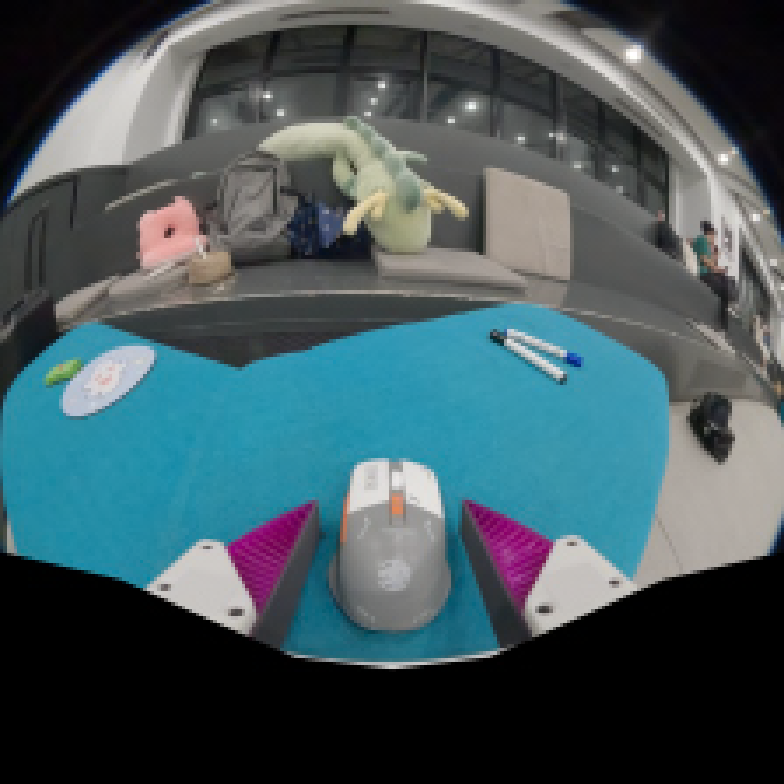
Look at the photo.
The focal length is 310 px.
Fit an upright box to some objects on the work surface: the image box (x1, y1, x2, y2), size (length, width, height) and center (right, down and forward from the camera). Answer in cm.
- gray computer mouse: [329, 458, 452, 630], [11.3, 6.7, 4.3], [-0.2, 8.8, 16.8] cm

